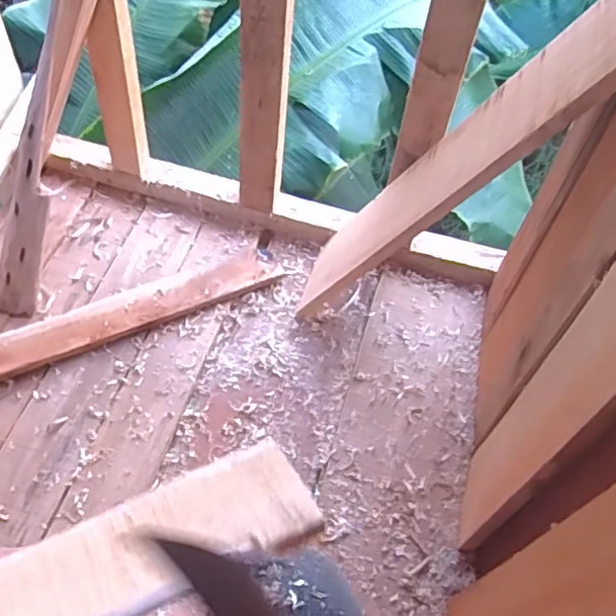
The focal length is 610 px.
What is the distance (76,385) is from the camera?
72.9 centimetres

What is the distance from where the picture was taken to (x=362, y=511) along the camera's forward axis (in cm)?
65.8

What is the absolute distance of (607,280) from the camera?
1.481ft

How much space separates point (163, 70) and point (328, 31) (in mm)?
452

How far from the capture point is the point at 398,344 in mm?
801

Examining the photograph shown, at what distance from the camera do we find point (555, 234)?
0.606m

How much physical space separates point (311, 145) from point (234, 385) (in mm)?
883

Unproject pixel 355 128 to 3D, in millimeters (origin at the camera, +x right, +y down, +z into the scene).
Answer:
(117, -440, 1531)

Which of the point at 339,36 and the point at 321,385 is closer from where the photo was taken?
the point at 321,385

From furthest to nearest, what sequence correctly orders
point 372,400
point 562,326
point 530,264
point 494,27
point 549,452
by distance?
point 494,27
point 372,400
point 530,264
point 562,326
point 549,452

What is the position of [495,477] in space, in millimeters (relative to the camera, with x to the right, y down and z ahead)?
(179, 163, 582)

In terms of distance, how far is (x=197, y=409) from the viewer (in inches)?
28.47

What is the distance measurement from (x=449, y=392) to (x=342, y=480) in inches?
7.23

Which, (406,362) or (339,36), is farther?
(339,36)

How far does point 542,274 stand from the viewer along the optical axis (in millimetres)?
618

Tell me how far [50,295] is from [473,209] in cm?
131.6

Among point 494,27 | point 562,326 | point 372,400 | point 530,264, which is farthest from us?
point 494,27

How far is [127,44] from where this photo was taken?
75.9 centimetres

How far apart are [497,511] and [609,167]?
30.9cm

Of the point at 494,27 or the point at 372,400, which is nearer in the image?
the point at 372,400

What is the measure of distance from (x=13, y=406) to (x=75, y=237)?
27.0 cm

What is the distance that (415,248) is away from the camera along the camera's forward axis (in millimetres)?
867

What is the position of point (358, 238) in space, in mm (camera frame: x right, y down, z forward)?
(63, -86, 768)
